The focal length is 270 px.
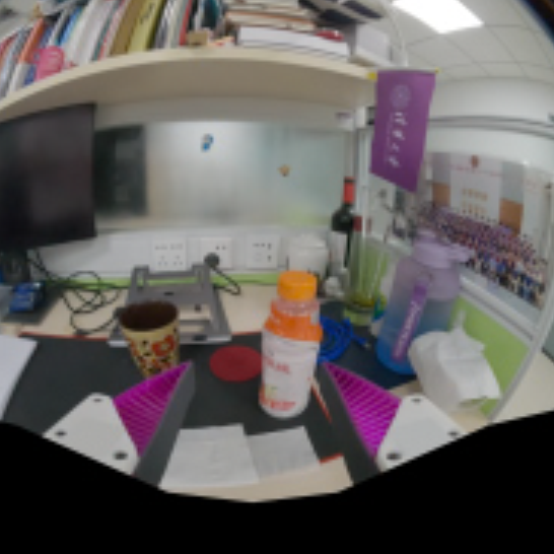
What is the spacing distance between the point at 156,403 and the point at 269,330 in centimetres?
17.7

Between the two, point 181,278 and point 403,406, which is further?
point 181,278

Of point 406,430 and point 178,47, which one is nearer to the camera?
point 406,430

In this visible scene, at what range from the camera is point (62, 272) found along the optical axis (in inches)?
21.46

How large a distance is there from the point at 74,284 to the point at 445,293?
2.656 ft

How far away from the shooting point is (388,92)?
1.103 ft

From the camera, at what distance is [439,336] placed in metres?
0.309

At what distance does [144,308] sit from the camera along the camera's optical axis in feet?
1.215

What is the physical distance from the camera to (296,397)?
0.988ft

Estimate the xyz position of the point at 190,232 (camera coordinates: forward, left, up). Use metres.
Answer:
(0.603, 0.205, 0.104)

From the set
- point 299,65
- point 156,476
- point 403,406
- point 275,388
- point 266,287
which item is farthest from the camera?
point 266,287

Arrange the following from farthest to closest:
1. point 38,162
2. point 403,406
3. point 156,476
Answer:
point 38,162 > point 403,406 > point 156,476

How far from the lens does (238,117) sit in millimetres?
535

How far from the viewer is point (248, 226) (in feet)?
2.145

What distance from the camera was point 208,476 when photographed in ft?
0.742

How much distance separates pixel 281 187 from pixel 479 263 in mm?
491

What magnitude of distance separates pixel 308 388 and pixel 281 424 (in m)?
0.065

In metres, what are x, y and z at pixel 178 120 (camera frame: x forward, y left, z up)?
(0.503, 0.222, 0.360)

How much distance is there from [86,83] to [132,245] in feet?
1.322

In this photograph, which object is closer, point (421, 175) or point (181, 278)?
point (421, 175)

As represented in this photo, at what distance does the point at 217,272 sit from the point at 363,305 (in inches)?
13.14

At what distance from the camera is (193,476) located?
0.729 ft

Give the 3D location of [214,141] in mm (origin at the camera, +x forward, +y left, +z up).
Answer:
(558, 143, 319)
